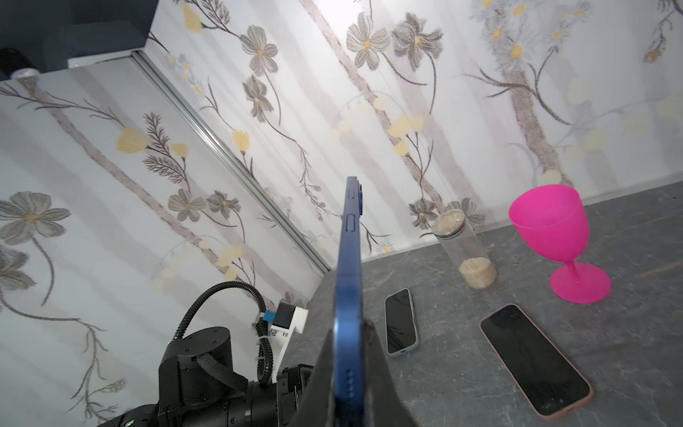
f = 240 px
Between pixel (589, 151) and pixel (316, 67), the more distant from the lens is pixel (316, 67).
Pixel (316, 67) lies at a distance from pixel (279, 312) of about 533 millimeters.
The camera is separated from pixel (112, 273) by 590 millimeters.
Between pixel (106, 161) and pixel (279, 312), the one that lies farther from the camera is pixel (106, 161).
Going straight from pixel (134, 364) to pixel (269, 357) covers 502 millimeters.
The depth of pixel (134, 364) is 570 millimeters.
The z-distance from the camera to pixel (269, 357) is 319 millimeters.
